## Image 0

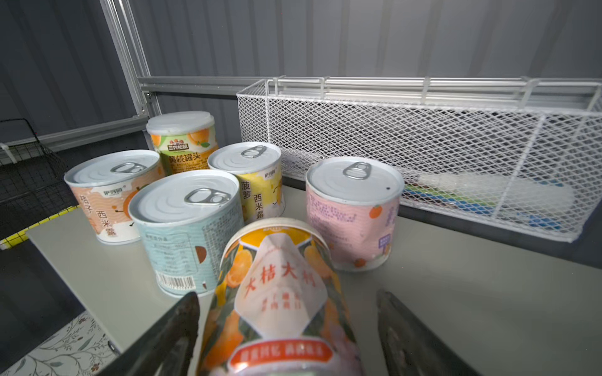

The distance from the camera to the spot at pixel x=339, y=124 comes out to 0.245 m.
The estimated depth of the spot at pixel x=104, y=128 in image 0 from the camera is 0.518 m.
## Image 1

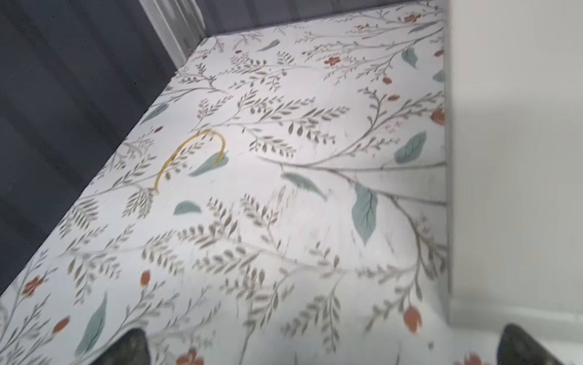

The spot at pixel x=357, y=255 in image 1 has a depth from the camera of 0.188 m.
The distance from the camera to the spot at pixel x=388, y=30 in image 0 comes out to 0.288 m.
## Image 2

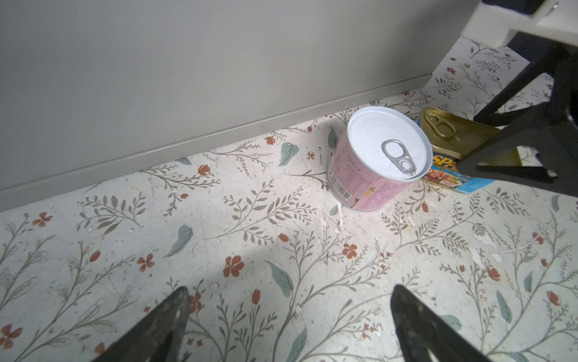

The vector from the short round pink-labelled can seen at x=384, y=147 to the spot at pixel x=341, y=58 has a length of 0.095 m.
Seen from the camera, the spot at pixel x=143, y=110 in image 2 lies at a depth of 0.152 m.
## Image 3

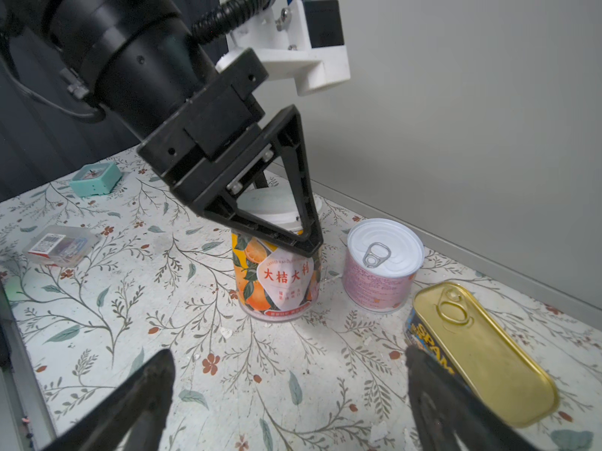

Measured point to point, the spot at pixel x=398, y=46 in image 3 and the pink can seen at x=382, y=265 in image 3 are 0.196 m apart.
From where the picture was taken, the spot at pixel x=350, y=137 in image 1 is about 0.247 m away.
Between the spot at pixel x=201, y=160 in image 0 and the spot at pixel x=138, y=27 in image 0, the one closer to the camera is the spot at pixel x=201, y=160 in image 0.
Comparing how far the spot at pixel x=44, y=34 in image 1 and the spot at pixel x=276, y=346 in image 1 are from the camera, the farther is the spot at pixel x=44, y=34 in image 1.
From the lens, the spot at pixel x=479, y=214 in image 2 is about 0.226 m away.
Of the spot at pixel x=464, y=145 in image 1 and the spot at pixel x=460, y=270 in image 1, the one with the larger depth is the spot at pixel x=460, y=270 in image 1.
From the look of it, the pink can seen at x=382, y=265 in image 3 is 0.245 m from the camera.
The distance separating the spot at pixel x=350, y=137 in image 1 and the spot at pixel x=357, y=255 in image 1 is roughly 0.089 m.
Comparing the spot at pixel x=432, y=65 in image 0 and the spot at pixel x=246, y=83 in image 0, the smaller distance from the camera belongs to the spot at pixel x=432, y=65 in image 0.
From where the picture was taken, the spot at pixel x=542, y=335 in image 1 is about 0.137 m away.
